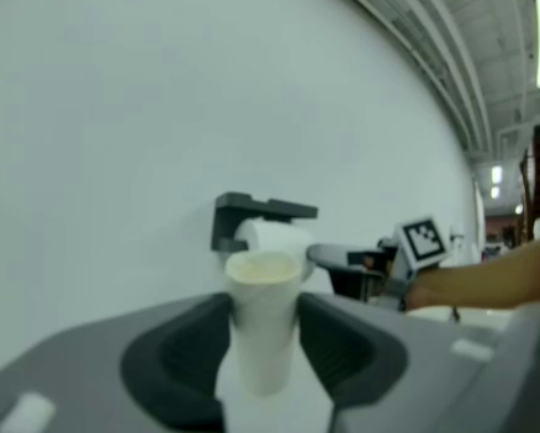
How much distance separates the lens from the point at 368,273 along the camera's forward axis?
9.11 inches

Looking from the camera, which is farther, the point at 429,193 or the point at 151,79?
the point at 429,193

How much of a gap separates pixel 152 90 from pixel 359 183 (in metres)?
0.597

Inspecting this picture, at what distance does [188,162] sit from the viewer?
31.7 centimetres

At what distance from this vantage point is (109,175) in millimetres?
252

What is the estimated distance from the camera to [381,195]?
61.4 cm

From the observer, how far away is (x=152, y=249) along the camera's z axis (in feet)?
0.938

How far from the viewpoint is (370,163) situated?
0.589m

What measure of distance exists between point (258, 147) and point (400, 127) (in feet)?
2.671

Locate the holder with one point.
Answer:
[258,214]

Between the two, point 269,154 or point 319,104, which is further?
point 319,104

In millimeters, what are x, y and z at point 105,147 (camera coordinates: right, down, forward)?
(-289, -117, 246)

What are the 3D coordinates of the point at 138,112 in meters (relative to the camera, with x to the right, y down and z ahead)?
(-0.245, -0.191, 0.271)

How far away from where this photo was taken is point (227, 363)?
33.6 centimetres

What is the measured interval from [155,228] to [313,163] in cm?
38.7

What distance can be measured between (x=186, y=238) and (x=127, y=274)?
0.122m

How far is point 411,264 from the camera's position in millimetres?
195
